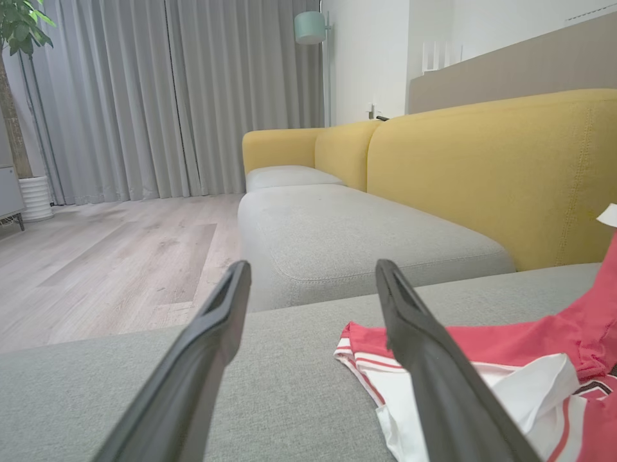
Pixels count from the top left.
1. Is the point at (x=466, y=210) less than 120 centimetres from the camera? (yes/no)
Yes.
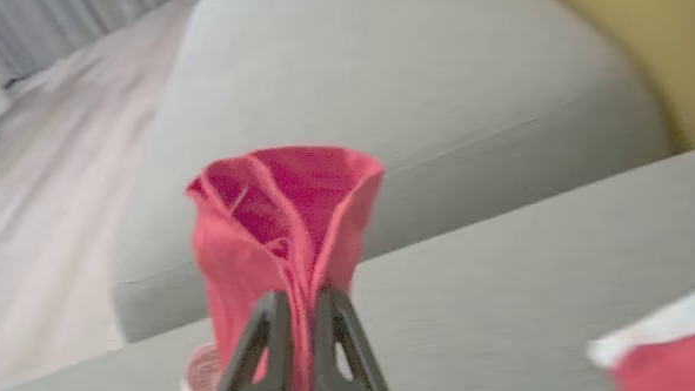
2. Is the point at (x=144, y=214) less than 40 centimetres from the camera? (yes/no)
No.
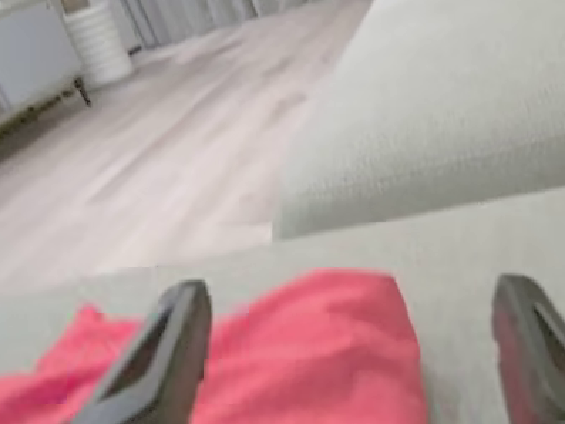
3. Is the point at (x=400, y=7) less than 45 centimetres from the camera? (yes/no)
No.
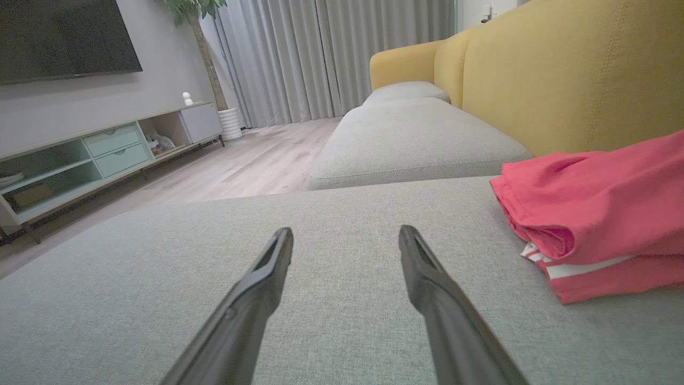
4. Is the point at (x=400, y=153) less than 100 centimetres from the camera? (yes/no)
Yes.
